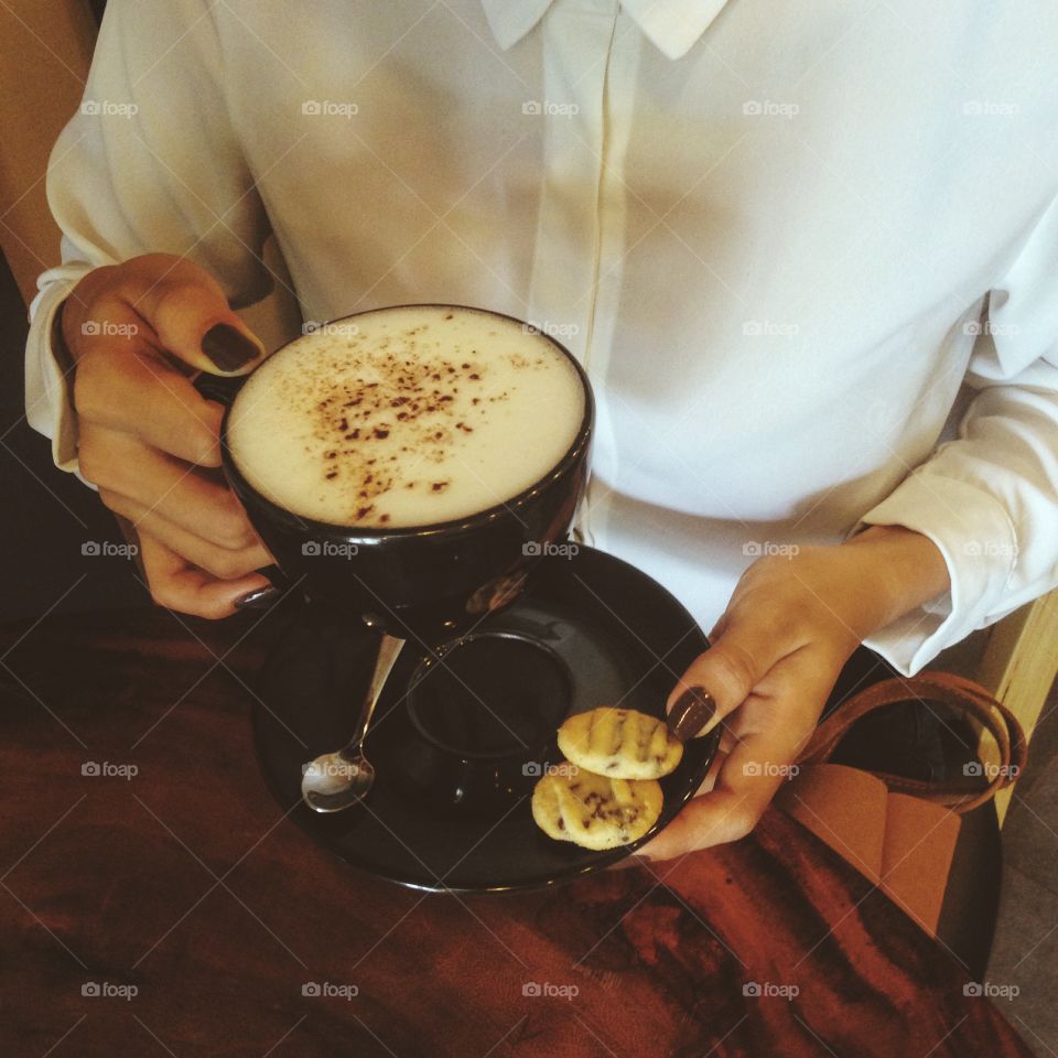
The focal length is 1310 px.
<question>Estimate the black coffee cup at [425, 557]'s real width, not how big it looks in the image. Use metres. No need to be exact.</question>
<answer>about 0.10 m</answer>
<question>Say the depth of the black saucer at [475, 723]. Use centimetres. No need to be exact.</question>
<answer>about 47 cm</answer>
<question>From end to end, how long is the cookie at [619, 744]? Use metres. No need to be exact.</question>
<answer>about 0.04 m</answer>
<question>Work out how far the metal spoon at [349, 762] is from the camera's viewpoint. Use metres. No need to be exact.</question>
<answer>about 0.45 m</answer>
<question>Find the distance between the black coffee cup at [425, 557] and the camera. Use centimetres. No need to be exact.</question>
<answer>about 37 cm</answer>
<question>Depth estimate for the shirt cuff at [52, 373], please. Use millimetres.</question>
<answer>about 509 mm</answer>
